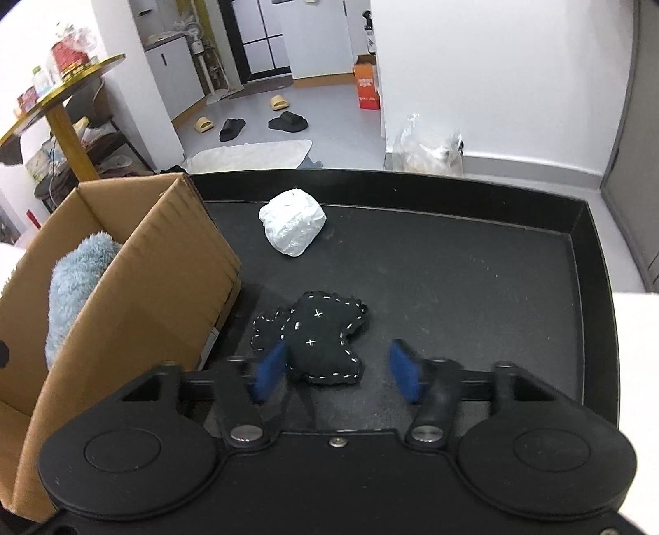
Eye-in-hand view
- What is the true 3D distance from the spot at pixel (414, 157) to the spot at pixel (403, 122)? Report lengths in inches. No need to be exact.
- 6 in
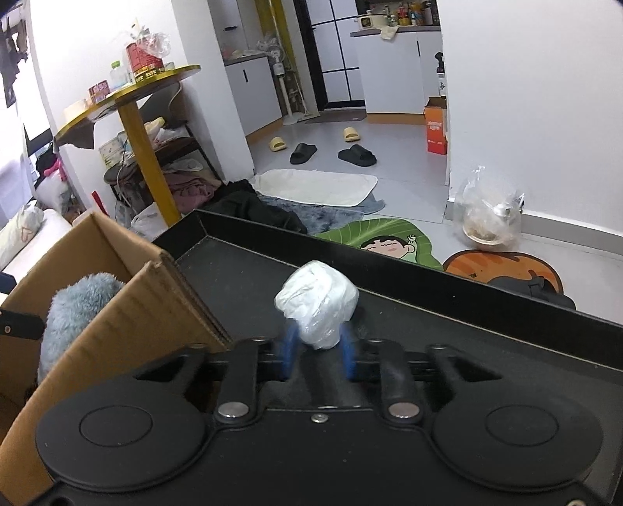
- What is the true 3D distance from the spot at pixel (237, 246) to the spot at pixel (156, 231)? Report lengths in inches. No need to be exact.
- 38 in
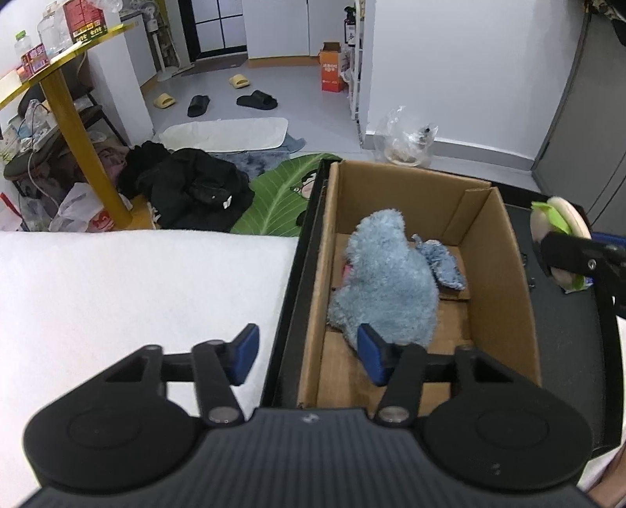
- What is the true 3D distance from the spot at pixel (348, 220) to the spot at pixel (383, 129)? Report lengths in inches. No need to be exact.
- 34 in
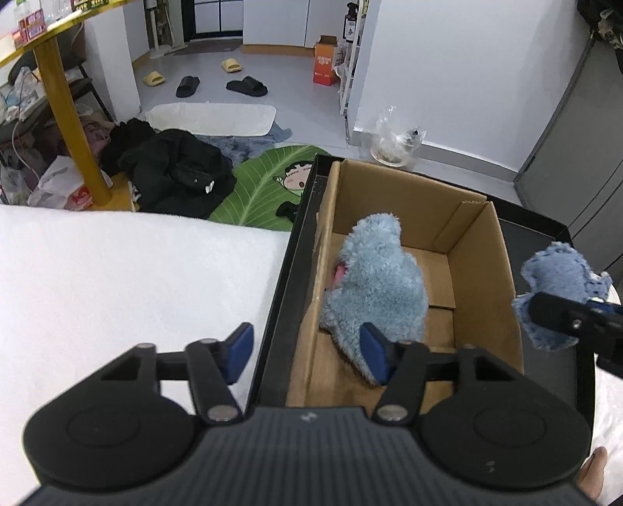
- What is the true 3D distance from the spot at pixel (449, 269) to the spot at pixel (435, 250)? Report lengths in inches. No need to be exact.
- 1 in
